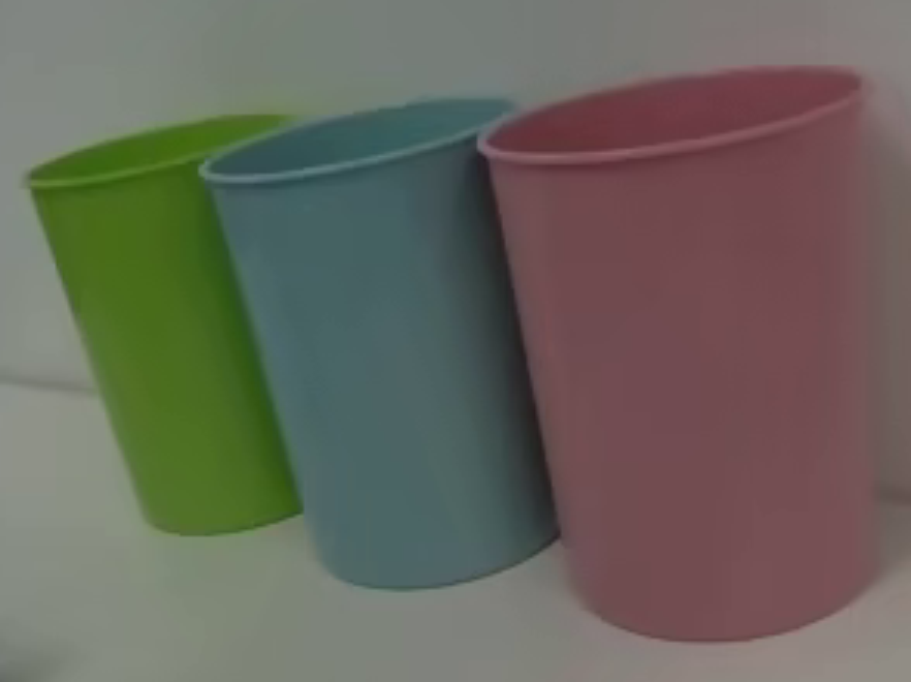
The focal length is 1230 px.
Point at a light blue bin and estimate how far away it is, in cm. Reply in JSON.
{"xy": [376, 286], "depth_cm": 53.3}
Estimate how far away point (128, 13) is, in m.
0.743
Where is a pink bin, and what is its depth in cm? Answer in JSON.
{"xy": [692, 308], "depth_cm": 44.6}
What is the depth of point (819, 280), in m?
0.447
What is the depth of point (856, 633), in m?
0.506
